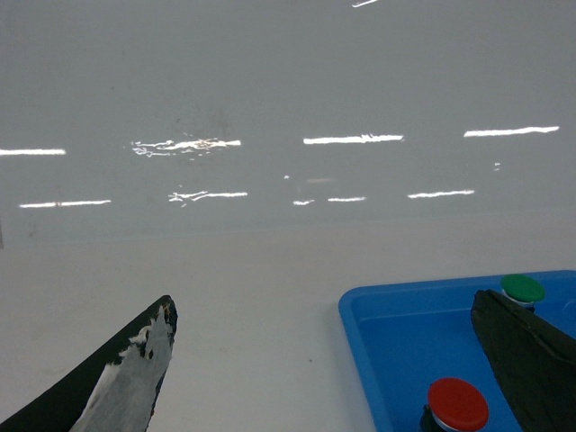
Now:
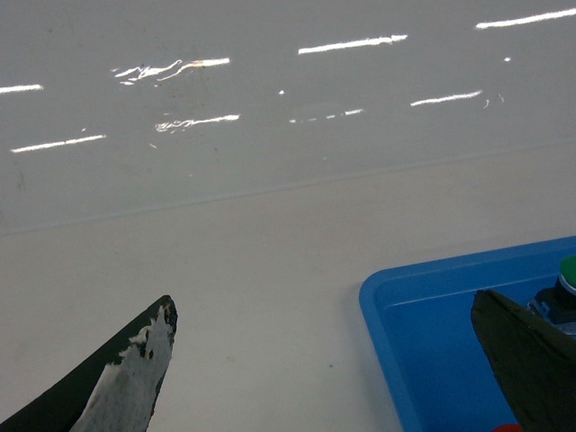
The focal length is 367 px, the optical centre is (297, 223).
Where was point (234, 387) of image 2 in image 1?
[226, 369]
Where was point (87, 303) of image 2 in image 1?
[102, 299]
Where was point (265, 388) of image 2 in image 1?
[252, 371]
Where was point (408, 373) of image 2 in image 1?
[376, 366]
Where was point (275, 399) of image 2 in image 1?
[261, 379]
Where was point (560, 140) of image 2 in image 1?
[520, 210]
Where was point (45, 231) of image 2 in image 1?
[70, 244]
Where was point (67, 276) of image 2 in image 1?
[87, 279]
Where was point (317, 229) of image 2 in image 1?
[308, 259]
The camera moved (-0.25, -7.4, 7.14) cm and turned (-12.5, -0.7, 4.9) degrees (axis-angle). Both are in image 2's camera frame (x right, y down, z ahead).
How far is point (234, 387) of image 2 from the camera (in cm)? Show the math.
Match in image 1: (226, 369)
Lens distortion: small
With the camera's turn undone = (226, 369) rotated by (12.5, 0.7, -4.9) degrees = (243, 287)
Shift in y = 287 - 387 = -100 px
Pixels from centre = 287 - 223 = 64 px
Depth = (focal length * move down - pixels from centre * move ahead) / shift = (367 * (-7.4) - 64 * 7.14) / (-100) = (-2715.8 - 456.96) / (-100) = -3172.76 / (-100) = 31.7 cm
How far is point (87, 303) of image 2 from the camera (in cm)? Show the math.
Match in image 1: (102, 299)
Lens distortion: small
With the camera's turn undone = (102, 299) rotated by (12.5, 0.7, -4.9) degrees = (116, 233)
Shift in y = 233 - 303 = -70 px
Pixels from centre = 233 - 223 = 10 px
Depth = (focal length * move down - pixels from centre * move ahead) / shift = (367 * (-7.4) - 10 * 7.14) / (-70) = (-2715.8 - 71.4) / (-70) = -2787.2 / (-70) = 39.8 cm
